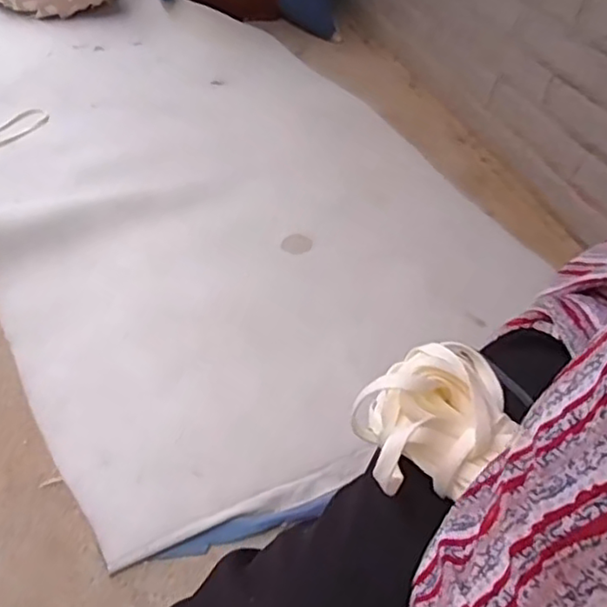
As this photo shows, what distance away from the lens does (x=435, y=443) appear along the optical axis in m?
0.303

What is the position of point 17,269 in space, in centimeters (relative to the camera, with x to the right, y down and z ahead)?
(-43.8, -5.2, 90.4)

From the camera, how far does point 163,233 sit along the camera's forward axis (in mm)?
995

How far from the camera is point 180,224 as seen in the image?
40.22 inches

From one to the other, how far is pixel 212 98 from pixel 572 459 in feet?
4.210

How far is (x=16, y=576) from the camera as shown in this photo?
0.636 m

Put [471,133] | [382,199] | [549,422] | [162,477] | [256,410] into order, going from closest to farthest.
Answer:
[549,422] < [162,477] < [256,410] < [382,199] < [471,133]

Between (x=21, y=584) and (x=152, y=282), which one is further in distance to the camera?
(x=152, y=282)

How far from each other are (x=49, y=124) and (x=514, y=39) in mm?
915

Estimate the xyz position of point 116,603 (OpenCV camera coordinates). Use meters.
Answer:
(-0.192, 0.304, 0.637)

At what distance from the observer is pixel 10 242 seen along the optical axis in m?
0.951

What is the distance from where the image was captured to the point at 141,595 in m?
0.643

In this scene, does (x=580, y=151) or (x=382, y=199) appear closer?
(x=580, y=151)

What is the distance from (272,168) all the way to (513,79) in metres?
0.462

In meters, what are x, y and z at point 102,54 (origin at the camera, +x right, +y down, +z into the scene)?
(-0.505, -0.625, 1.461)

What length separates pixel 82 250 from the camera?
939 millimetres

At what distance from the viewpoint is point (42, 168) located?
42.93 inches

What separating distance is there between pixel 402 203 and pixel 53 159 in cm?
65.8

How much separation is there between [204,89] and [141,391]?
83.4 cm

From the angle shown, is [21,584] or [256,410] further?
[256,410]

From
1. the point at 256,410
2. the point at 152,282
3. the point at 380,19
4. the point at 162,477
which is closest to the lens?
the point at 162,477

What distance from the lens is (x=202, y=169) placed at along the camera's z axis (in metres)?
1.136

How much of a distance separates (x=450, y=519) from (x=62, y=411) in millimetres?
627
